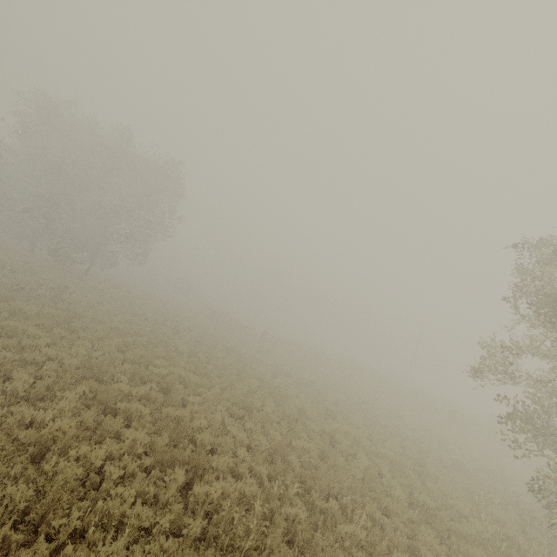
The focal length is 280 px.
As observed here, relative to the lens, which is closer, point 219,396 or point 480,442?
point 219,396

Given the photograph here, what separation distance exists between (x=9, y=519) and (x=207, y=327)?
25.6m

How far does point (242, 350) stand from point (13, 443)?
19193 mm

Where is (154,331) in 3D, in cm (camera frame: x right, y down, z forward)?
(-881, 374, 1978)

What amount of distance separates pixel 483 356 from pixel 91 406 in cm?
1456

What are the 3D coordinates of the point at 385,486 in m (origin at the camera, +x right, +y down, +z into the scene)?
(3.74, 7.22, 9.69)

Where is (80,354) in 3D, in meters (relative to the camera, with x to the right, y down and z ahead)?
(-7.73, 2.97, 10.87)

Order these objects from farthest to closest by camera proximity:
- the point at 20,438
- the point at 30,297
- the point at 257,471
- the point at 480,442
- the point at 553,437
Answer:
the point at 480,442 → the point at 30,297 → the point at 553,437 → the point at 257,471 → the point at 20,438

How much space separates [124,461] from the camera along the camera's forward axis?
6.31 m

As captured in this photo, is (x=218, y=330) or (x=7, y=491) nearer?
(x=7, y=491)

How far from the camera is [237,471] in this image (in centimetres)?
763

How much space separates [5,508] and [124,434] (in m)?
2.62

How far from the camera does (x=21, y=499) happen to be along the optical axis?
4492 mm

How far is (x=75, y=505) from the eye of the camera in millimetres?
4906

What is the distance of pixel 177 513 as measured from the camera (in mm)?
5281

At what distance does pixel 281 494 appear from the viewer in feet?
24.4

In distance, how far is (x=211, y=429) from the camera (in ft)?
28.8

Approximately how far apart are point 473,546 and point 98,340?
53.3 feet

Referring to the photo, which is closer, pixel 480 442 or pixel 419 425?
pixel 419 425

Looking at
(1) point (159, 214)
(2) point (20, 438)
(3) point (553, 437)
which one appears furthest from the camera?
(1) point (159, 214)

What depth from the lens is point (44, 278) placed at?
2223 centimetres

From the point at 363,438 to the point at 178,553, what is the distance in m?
10.7

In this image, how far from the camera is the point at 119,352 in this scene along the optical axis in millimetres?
13336
